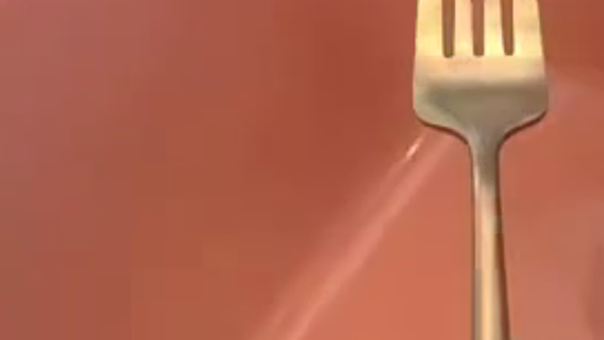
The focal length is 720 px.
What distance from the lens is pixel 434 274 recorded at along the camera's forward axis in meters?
0.201

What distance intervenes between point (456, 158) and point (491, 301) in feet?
0.414

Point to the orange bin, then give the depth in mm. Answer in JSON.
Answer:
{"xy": [38, 223], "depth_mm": 155}

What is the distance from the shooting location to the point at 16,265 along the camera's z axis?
156 millimetres

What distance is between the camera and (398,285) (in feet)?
0.672

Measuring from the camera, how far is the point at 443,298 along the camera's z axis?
0.643 feet

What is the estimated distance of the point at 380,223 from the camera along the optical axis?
0.215 metres

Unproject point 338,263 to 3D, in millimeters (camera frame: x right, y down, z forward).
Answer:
(11, 28, 216)

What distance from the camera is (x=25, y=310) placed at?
161mm

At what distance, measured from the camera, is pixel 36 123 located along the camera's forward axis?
147mm

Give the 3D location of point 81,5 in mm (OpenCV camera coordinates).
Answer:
(-39, -29, 143)

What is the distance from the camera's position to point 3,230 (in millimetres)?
151
